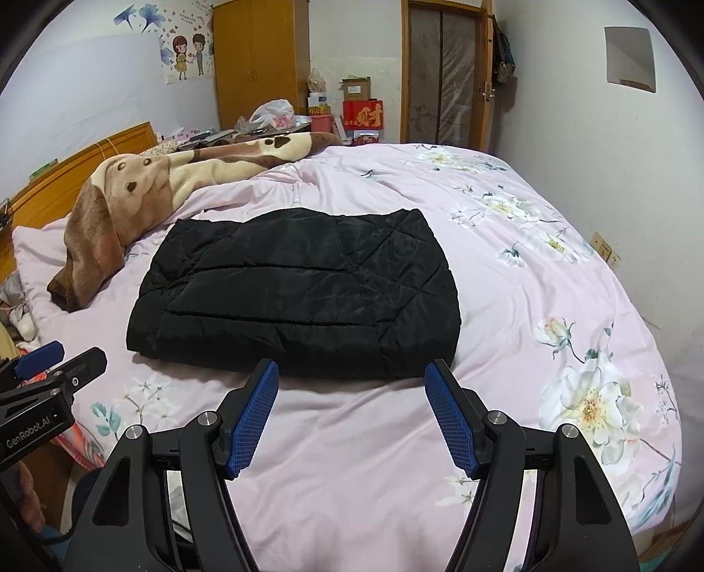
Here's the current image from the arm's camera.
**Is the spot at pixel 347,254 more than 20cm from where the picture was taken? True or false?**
true

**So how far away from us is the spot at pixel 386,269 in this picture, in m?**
0.349m

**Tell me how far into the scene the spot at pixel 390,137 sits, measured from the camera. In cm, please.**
248.2cm

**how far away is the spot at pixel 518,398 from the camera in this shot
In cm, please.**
28.2cm

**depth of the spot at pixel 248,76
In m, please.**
1.698m

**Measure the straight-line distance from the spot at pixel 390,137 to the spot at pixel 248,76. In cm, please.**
157.1cm

